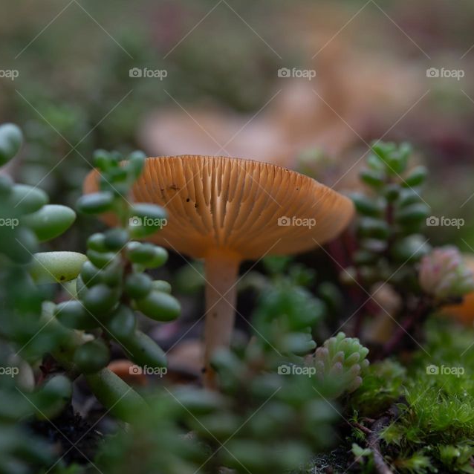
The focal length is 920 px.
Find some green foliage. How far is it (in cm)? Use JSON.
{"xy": [390, 218], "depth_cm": 17.4}
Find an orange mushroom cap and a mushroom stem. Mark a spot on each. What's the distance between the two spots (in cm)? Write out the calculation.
Orange mushroom cap: at (235, 206), depth ≈ 15.3 cm
Mushroom stem: at (219, 307), depth ≈ 16.7 cm
Offset in the image plane ≈ 1.8 cm
Depth offset = 16.7 - 15.3 = 1.4 cm
Distance = √(offset in the image plane² + depth offset²) = √(1.8² + 1.4²) = 2.3 cm
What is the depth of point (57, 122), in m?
0.223
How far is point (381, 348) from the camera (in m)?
0.175
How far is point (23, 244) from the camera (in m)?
0.115
